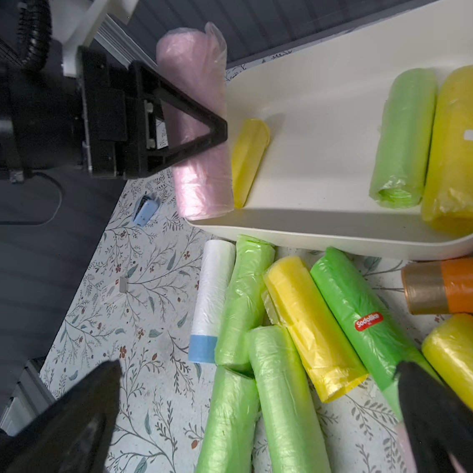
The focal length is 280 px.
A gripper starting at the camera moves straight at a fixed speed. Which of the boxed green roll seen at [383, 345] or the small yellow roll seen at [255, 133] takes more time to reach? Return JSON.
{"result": "the small yellow roll"}

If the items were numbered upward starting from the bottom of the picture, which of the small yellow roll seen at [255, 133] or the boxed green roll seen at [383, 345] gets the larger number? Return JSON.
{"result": "the small yellow roll"}

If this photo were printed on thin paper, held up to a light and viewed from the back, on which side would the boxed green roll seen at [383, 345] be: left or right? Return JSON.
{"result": "left"}

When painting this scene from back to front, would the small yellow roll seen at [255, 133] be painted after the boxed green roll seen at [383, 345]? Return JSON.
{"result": "no"}

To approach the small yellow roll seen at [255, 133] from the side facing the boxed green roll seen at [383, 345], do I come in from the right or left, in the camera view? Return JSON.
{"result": "right"}

